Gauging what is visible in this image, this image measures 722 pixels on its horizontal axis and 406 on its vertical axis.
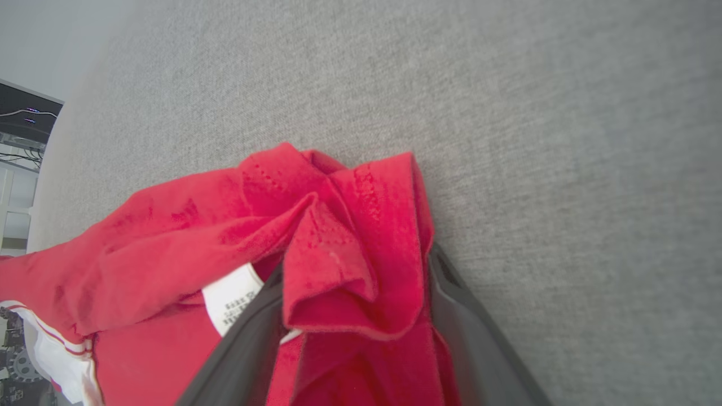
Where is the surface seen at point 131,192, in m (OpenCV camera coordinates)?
(-0.149, -0.006, 0.177)

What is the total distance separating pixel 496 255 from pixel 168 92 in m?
0.197

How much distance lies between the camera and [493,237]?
0.066 meters

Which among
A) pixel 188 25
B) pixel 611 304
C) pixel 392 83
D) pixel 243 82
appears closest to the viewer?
pixel 611 304

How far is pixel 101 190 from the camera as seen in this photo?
21.0 centimetres

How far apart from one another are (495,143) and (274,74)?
0.301 ft

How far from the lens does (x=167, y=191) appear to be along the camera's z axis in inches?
4.65

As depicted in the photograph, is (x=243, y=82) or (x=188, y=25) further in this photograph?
(x=188, y=25)

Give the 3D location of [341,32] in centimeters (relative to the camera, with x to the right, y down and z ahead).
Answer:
(-0.7, -6.0, 9.8)

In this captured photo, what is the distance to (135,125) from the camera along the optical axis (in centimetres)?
18.8

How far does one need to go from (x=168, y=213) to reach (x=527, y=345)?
0.135 meters

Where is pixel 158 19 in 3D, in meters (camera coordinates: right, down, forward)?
(-0.152, -0.138, 0.203)

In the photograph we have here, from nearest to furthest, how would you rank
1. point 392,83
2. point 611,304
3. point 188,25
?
point 611,304 → point 392,83 → point 188,25

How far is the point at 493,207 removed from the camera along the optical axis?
67mm

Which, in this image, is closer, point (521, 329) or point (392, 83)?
point (521, 329)

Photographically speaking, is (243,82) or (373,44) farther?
(243,82)

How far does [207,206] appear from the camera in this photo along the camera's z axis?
107 mm

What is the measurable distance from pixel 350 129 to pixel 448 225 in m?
0.043

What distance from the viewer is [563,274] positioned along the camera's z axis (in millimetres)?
59

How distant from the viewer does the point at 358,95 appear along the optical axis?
0.297ft

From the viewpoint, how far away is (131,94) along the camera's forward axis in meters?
0.205

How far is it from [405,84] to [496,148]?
0.033m

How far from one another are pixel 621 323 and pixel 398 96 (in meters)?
0.075
